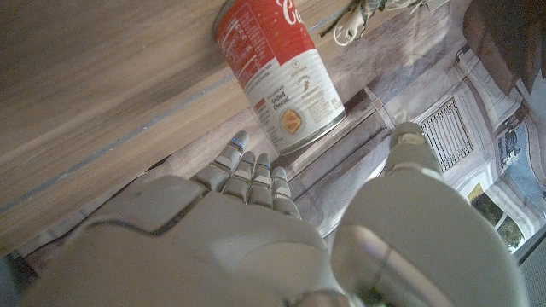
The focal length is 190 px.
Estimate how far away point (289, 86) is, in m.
0.128
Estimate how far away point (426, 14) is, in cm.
60.5
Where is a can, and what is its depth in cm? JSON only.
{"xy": [260, 34], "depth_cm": 12.3}
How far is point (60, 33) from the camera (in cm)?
8.3
